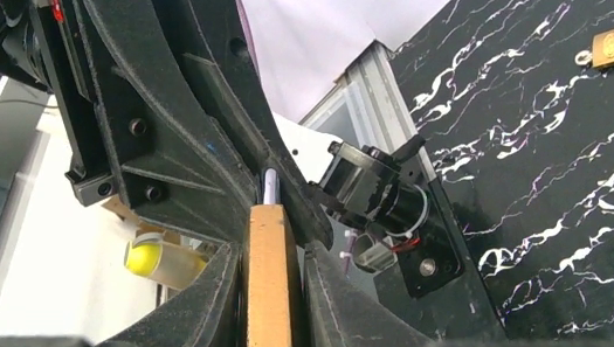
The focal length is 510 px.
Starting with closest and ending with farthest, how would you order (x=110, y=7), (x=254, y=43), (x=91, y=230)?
(x=110, y=7)
(x=254, y=43)
(x=91, y=230)

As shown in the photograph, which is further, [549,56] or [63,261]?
[63,261]

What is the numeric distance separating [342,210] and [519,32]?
0.988 ft

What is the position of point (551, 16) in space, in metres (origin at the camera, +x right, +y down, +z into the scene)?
(0.267, -0.172, 0.572)

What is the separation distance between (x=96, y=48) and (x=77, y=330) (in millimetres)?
2394

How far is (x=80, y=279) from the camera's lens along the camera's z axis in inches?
93.63

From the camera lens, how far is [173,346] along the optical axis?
0.241 feet

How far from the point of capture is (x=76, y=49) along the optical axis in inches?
6.68

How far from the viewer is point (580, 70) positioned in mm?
519

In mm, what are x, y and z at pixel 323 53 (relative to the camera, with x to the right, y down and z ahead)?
(25, -191, 813)

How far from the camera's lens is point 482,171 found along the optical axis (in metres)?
0.561

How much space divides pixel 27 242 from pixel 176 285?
71.97 inches

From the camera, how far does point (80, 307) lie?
2299mm

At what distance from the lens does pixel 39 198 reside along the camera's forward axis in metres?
2.489

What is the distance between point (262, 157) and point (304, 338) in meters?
0.085

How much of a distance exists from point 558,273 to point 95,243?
2505mm

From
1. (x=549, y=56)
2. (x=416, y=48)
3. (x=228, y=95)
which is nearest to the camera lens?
(x=228, y=95)

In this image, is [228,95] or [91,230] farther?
[91,230]

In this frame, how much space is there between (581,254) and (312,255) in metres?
0.399

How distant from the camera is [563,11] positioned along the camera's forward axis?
0.565m

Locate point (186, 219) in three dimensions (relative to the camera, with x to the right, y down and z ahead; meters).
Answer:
(-0.049, 0.018, 0.202)

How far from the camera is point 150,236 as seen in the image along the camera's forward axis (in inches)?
31.12

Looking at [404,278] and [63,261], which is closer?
[404,278]
